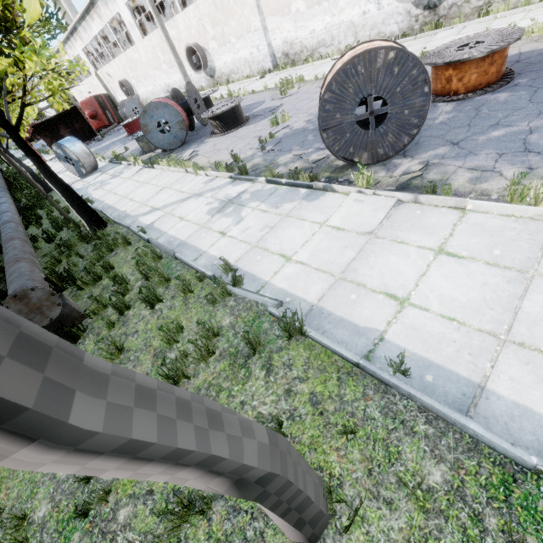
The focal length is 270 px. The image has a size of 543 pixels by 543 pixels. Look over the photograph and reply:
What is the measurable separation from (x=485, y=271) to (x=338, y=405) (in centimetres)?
247

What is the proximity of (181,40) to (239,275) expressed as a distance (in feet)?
93.2

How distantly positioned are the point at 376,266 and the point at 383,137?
3.25 metres

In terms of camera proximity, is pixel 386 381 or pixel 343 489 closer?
pixel 343 489

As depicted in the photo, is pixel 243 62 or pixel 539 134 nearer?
pixel 539 134

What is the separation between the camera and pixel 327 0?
14.4m

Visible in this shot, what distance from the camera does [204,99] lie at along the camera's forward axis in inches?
671

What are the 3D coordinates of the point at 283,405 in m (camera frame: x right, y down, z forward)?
(0.14, 1.51, 3.06)

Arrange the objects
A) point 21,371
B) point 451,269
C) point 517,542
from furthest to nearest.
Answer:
point 451,269 > point 517,542 > point 21,371

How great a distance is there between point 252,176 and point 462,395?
7.02 m

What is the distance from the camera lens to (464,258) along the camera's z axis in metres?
3.60

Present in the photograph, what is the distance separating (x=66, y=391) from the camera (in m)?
0.73

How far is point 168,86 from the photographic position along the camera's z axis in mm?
29391

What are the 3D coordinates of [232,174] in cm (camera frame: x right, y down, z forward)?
(-118, -290, 810)

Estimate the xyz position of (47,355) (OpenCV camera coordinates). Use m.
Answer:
(-0.61, 0.23, 0.73)

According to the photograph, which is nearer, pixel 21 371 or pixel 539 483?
pixel 21 371

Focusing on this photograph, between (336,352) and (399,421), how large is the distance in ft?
2.91

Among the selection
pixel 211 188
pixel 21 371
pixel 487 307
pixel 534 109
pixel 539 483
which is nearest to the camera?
pixel 21 371

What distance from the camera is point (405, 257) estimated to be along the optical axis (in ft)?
12.9

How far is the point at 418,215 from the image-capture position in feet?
14.6

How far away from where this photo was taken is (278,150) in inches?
336

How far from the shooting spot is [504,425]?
2.32 m

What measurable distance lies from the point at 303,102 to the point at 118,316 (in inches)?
437
